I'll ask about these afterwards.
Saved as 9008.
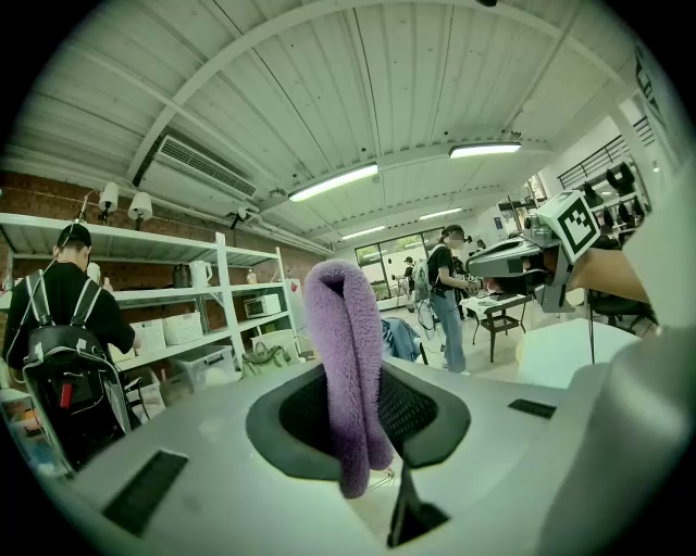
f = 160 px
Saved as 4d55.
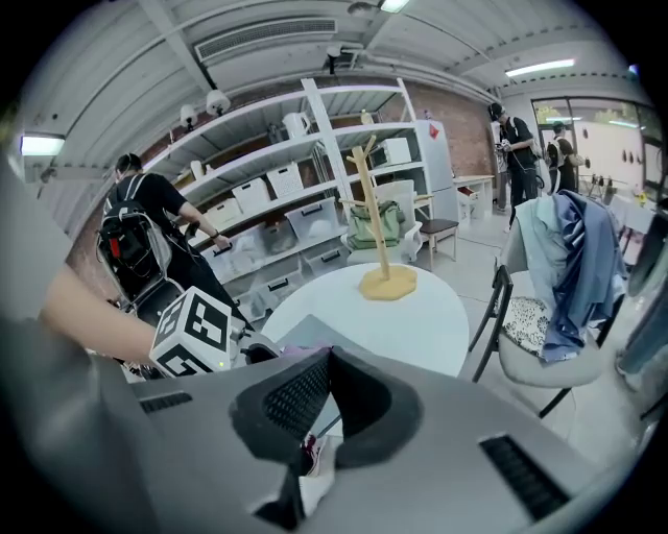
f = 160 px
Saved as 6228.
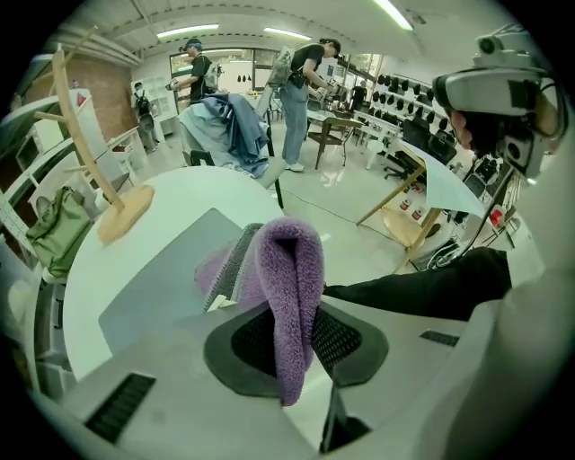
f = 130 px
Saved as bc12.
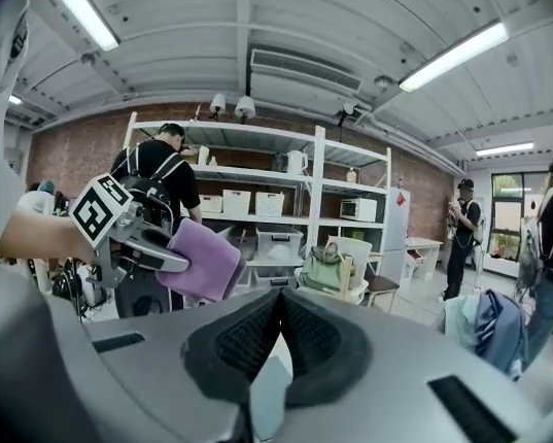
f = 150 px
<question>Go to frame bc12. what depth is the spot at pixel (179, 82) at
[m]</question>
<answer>1.58 m</answer>
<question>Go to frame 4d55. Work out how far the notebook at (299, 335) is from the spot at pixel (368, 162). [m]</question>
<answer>2.09 m</answer>
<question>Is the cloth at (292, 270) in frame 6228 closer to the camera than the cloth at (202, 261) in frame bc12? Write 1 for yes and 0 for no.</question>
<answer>1</answer>
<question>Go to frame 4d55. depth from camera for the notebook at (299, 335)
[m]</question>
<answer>0.33 m</answer>
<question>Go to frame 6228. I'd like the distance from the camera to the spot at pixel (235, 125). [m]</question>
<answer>0.58 m</answer>
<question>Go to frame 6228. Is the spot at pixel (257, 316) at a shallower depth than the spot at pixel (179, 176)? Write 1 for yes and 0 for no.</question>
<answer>1</answer>
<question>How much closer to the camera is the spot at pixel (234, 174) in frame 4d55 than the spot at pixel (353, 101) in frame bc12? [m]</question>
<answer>0.40 m</answer>
